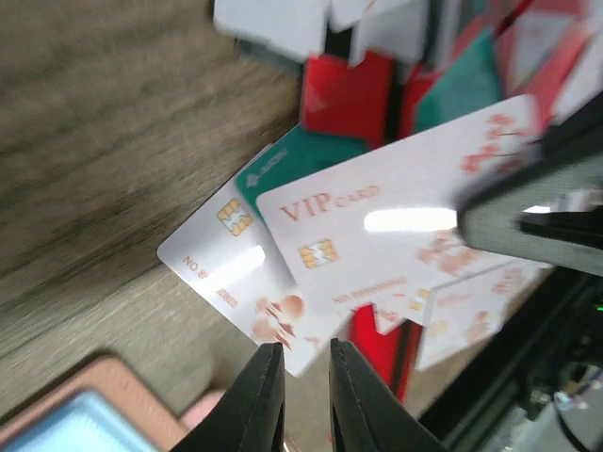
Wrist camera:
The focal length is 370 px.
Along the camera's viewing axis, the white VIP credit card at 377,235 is 12.1 cm out.
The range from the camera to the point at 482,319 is 23.9 cm.
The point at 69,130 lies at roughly 9.6 cm from the camera.
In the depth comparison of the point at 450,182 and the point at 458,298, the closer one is the point at 450,182.
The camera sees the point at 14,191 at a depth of 9.3 cm.
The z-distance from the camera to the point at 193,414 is 13.5 cm.
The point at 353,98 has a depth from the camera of 13.7 cm.
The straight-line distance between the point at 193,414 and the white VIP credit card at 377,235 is 9.4 cm.
